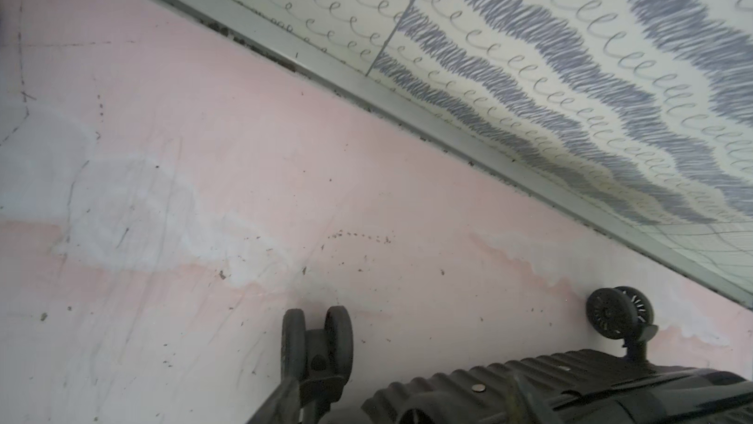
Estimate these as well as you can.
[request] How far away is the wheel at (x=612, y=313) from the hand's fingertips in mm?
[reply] 339 millimeters
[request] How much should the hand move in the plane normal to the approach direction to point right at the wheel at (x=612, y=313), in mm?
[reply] right: 227 millimeters; down: 155 millimeters
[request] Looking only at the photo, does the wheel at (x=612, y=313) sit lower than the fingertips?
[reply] no
